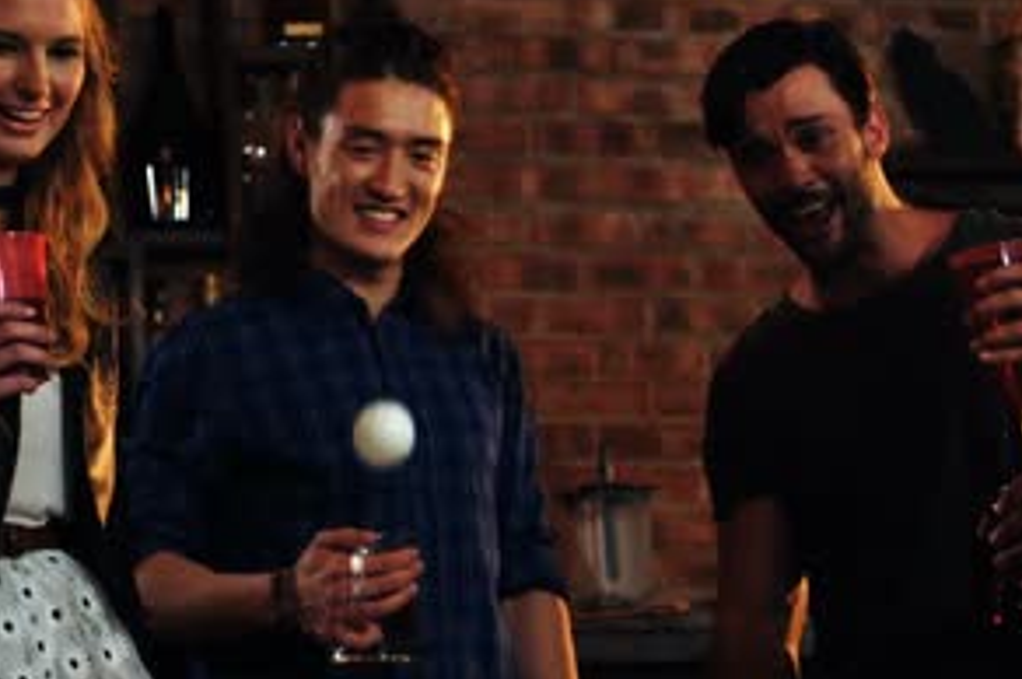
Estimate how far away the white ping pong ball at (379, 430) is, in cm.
338.1
